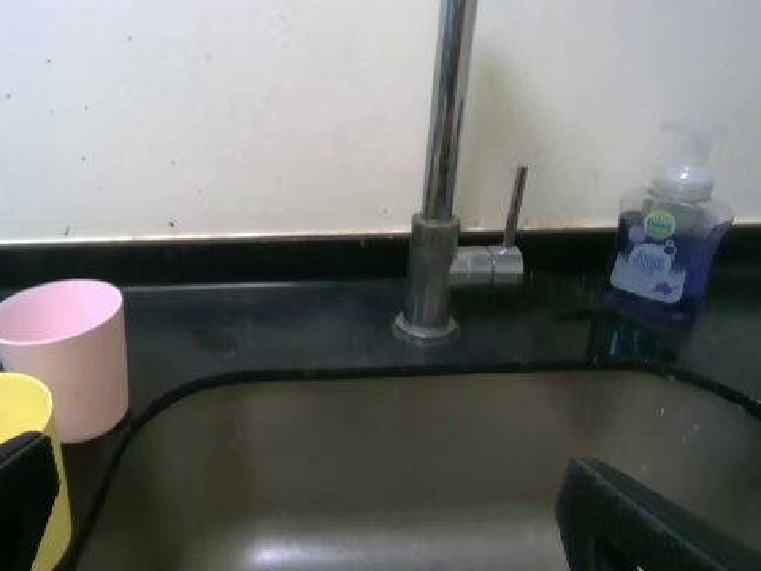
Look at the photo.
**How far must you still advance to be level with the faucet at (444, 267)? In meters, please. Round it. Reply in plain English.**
Depth-wise, along the approach, the faucet at (444, 267) lies in front of the fingers by 0.28 meters.

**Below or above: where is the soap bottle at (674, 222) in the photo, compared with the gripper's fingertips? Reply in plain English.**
In the photo, the soap bottle at (674, 222) is above the gripper's fingertips.

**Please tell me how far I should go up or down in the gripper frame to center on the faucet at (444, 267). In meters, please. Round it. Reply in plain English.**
The gripper's vertical error to the faucet at (444, 267), expressed in its own frame, is 0.09 meters down.

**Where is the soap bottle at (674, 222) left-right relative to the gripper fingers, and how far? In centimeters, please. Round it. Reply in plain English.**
To line the gripper up with the soap bottle at (674, 222), it needs to move 28 centimeters to the right.

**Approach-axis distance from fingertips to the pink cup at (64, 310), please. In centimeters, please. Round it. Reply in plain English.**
The pink cup at (64, 310) lies ahead of the gripper tips, along the gripper axis, by 22 centimeters.

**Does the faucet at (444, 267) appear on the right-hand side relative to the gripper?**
Yes

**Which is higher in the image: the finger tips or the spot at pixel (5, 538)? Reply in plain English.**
In the image, the finger tips appear higher than the spot at pixel (5, 538).

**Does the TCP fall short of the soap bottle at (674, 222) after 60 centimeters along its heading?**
No

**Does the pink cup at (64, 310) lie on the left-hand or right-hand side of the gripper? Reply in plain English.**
Relative to my fingers, the pink cup at (64, 310) is on my left.

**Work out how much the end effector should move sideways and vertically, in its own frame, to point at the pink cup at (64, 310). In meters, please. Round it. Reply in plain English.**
In the end effector's frame, pointing the fingers straight at the pink cup at (64, 310) calls for a shift of 0.16 meters to the left and 0.10 meters down.

